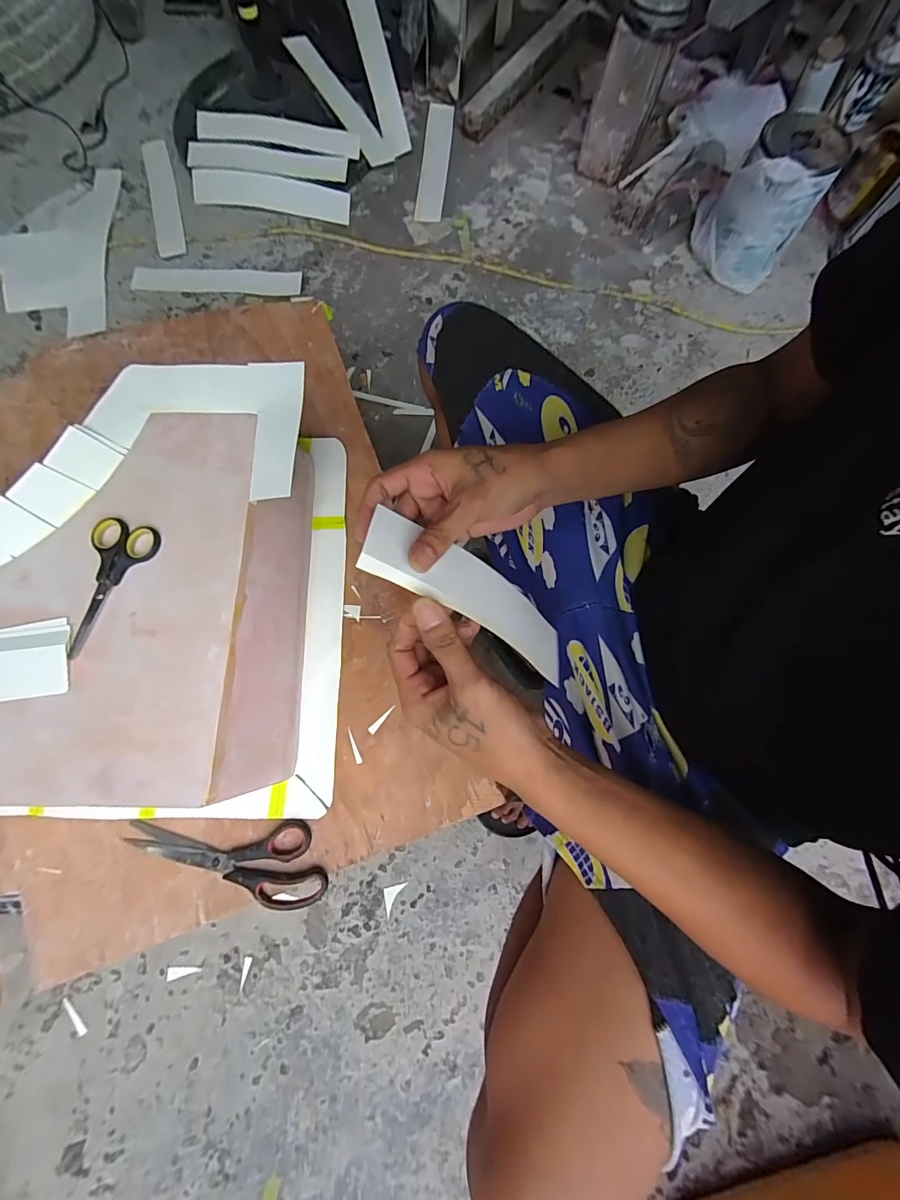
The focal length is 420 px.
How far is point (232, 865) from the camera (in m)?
0.470
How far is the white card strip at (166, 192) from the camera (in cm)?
97.4
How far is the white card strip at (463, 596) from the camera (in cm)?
32.6
